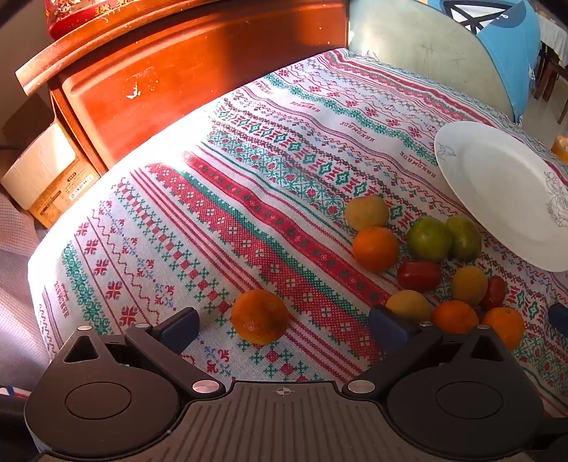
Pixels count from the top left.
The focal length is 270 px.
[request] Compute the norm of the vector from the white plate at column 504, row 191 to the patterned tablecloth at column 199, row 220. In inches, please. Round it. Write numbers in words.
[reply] Eleven inches.
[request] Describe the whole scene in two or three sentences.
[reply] A table covered with a red, green and white patterned cloth holds a white plate and a cluster of orange, green, yellowish and dark red fruits, with one orange fruit set apart from the rest. A dark two-fingered gripper reaches in from the bottom of the view. Behind the table is a reddish-brown piece of wooden furniture, with a cardboard box beside it.
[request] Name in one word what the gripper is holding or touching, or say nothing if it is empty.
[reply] Nothing
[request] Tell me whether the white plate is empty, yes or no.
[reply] Yes, the plate is empty.
